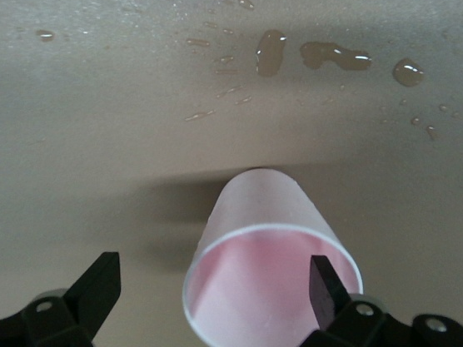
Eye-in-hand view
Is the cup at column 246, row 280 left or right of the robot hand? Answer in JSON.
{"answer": "right"}

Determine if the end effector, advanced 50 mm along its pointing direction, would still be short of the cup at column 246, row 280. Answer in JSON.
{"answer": false}

